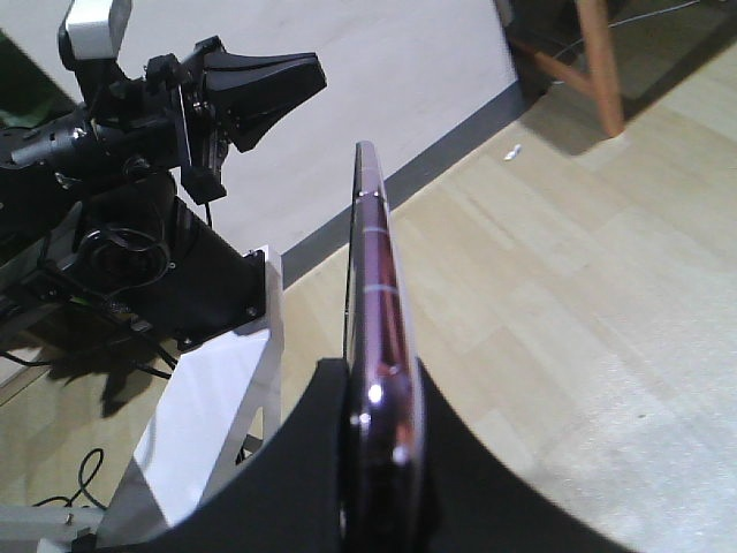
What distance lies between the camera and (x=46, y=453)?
169.6 centimetres

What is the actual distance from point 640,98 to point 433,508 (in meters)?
1.651

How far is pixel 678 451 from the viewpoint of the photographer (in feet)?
3.233

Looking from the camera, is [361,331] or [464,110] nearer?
[361,331]

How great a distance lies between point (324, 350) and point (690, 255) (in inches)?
33.68

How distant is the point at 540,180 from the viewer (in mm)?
1472

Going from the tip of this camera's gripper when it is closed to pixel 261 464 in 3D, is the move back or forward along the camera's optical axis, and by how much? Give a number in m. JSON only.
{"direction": "back", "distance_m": 0.043}

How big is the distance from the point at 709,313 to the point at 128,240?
1.083m

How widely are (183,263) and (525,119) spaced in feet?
4.536

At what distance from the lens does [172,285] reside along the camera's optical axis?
0.455m

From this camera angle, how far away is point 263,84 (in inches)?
14.31

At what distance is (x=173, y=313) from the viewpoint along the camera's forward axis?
47.9 centimetres

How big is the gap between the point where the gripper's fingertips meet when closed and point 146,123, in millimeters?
303

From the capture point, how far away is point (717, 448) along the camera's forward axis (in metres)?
0.963

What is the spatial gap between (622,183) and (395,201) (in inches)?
22.86

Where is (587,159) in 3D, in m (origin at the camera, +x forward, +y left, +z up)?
(1.447, -0.549, 0.258)

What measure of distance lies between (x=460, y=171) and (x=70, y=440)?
1.383m

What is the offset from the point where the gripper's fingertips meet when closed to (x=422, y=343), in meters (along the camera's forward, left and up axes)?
(1.213, -0.120, -0.165)

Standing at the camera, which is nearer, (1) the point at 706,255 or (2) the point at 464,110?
(1) the point at 706,255

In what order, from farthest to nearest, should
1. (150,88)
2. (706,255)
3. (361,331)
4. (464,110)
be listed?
1. (464,110)
2. (706,255)
3. (150,88)
4. (361,331)

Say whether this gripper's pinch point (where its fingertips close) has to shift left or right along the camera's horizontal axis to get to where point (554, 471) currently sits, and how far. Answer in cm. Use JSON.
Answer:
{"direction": "right", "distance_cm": 33.6}

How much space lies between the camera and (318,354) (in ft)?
4.744

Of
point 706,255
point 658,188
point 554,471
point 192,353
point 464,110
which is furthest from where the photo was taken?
point 464,110

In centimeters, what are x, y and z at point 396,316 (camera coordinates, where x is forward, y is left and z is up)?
(9.6, -0.4, -0.9)

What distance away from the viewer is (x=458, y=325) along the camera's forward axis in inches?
52.03

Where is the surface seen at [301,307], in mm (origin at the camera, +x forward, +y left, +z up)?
(1581, 195, -129)

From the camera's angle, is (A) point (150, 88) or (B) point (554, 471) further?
(B) point (554, 471)
